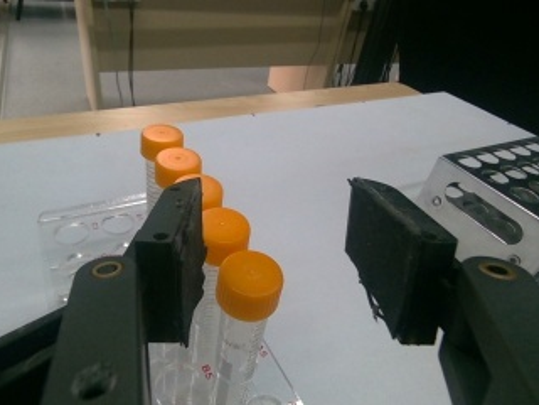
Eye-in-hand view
**Question:** Which side of the orange-capped tube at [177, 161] would you tap to send it toward the middle of the picture, right or left?
**Answer:** left

**Question:** If the robot turns its camera a little to the right, does the orange-capped tube move toward the middle of the view?
**Answer:** no

